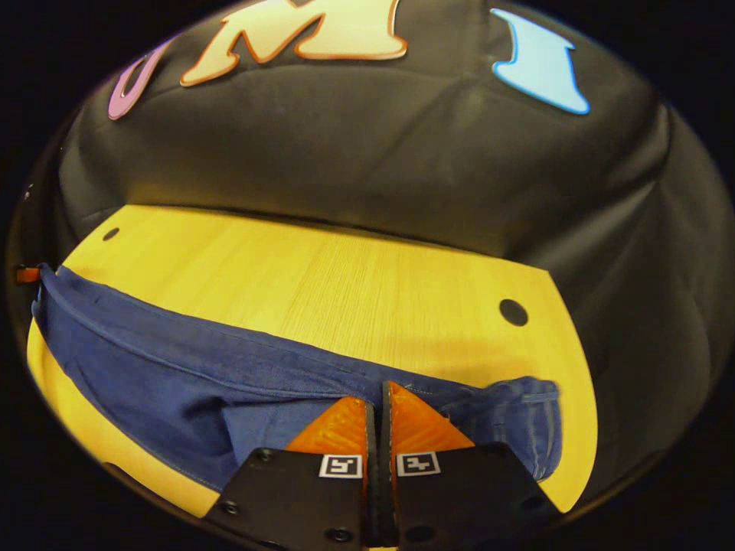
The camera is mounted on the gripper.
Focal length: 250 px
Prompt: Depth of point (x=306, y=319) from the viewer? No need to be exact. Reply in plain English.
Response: The camera is 27 centimeters from point (x=306, y=319).

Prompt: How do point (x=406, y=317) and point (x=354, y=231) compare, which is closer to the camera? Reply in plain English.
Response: That's point (x=406, y=317).

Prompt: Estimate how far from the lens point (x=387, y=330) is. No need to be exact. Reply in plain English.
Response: About 27 centimeters from the camera.

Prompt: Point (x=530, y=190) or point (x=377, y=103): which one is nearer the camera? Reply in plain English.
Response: That would be point (x=377, y=103).

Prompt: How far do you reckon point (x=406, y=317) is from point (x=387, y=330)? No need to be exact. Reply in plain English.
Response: Roughly 3 centimeters.

